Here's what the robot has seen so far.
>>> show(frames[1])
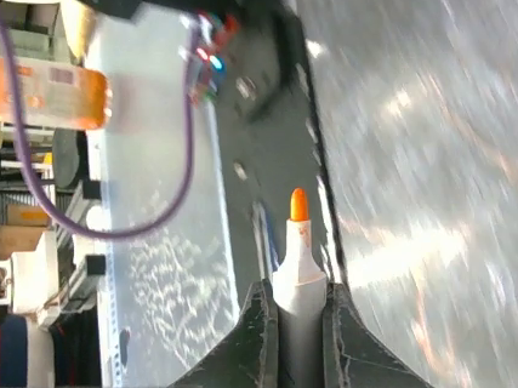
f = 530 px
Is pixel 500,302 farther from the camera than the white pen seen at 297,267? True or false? true
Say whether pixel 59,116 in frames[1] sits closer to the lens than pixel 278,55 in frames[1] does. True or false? false
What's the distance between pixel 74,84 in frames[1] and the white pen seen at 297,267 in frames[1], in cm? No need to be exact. Just about 63 centimetres.
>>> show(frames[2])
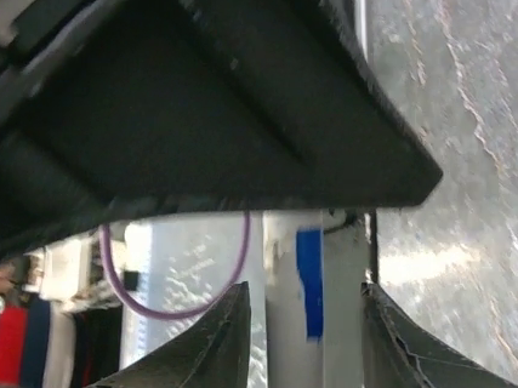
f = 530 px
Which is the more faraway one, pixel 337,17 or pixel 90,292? Pixel 90,292 is more distant.
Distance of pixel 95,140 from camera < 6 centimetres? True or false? false
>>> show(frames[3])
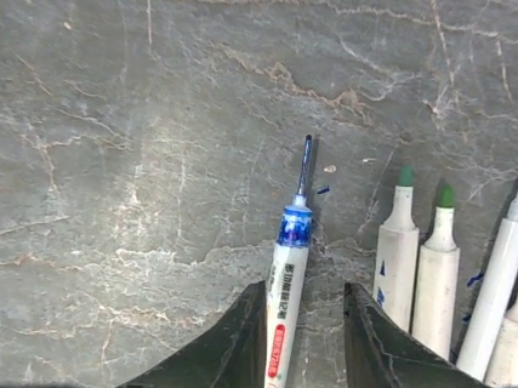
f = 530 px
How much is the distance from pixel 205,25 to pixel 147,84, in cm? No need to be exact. Roughly 3 centimetres in a straight line.
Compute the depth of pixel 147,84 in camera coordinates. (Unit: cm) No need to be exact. Estimated at 17 centimetres.
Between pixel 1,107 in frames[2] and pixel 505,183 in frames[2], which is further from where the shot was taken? Pixel 505,183 in frames[2] is further away.
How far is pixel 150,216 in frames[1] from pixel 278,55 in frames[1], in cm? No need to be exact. Roughly 29 centimetres.
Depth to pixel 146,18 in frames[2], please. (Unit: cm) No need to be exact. The camera is 9 centimetres from pixel 146,18 in frames[2].
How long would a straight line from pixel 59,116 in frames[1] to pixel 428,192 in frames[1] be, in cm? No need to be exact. Best guess: 57 centimetres.
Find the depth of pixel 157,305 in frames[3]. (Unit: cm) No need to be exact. Looks like 18 centimetres.
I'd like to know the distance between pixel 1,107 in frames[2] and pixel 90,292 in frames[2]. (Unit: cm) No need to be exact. Close to 89 centimetres.
